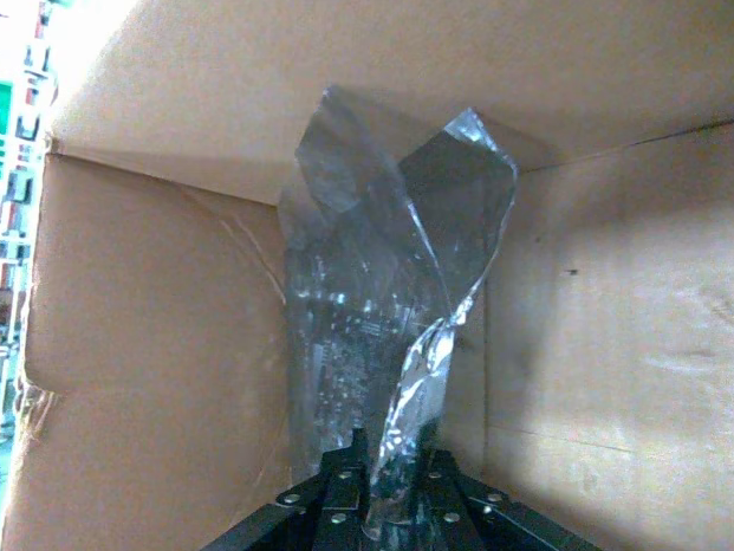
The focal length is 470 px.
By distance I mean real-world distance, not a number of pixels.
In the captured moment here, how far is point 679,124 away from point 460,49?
0.288 ft

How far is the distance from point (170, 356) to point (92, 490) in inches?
2.56

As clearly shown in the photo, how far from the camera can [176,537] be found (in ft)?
0.742

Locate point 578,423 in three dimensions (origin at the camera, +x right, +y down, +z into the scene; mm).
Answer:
(83, 58, 181)

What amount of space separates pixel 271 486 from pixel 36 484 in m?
0.118

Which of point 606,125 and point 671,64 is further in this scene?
point 606,125

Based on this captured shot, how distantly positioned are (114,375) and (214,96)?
0.136m

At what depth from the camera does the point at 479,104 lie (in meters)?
0.150

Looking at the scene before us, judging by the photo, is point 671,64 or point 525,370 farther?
point 525,370

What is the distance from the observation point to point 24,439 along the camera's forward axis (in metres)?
0.186

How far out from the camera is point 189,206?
23.8 centimetres

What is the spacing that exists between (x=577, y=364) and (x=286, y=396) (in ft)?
0.546

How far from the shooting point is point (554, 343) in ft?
0.624

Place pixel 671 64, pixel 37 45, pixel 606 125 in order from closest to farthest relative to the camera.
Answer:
pixel 671 64
pixel 606 125
pixel 37 45

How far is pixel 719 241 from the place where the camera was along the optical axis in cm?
15.2

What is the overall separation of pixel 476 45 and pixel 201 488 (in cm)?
23.5

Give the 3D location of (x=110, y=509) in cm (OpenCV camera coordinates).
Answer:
(-11.5, 10.5, 20.6)

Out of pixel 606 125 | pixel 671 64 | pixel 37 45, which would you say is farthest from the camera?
pixel 37 45

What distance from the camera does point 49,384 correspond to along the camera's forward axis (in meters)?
0.192

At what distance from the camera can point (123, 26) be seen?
4.73 inches

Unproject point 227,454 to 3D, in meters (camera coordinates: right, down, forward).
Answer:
(-0.075, 0.096, 0.248)

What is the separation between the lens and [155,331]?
0.735ft

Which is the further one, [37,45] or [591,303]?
[37,45]
